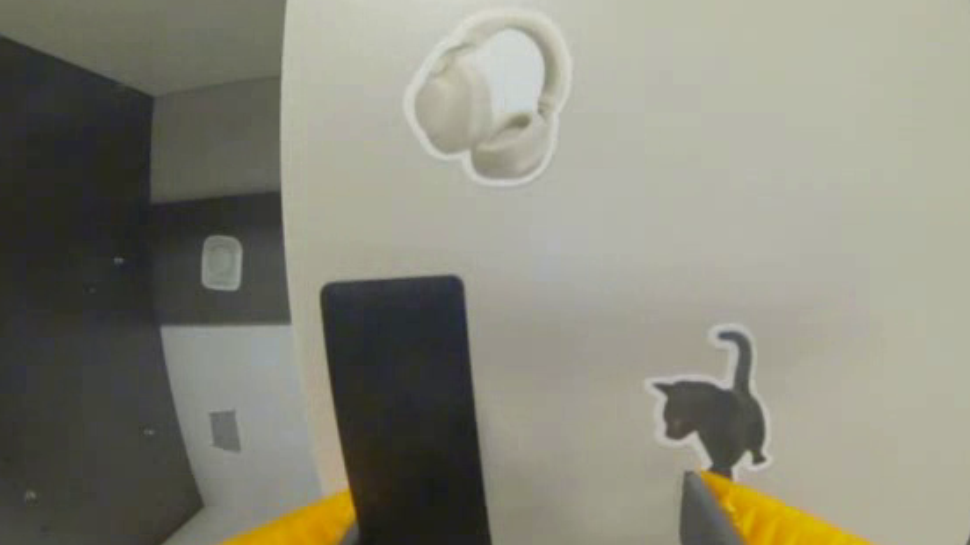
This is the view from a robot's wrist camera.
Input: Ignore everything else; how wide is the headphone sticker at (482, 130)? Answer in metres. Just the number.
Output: 0.037
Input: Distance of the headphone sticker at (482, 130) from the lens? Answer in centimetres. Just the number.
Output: 13.0
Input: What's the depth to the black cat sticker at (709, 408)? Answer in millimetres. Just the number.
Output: 138
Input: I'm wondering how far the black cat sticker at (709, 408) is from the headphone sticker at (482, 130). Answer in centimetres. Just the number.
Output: 9.8
